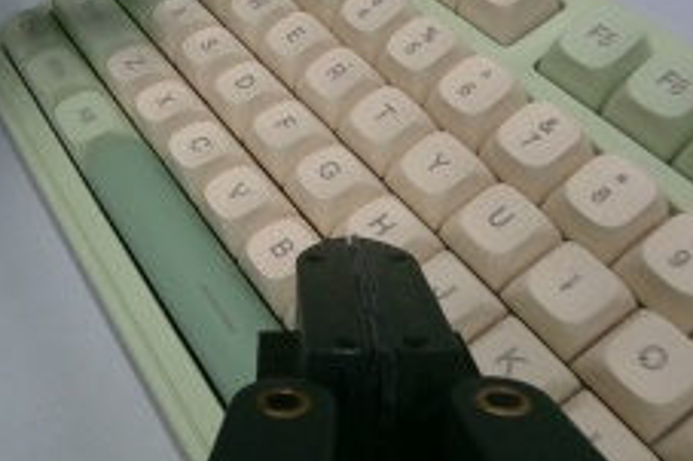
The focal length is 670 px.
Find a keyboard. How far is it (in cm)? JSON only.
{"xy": [349, 74], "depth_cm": 16.2}
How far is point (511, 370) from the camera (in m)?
0.12
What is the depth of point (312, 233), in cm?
14.3
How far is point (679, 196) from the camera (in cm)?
13.0
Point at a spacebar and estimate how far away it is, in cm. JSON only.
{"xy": [218, 312], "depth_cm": 13.7}
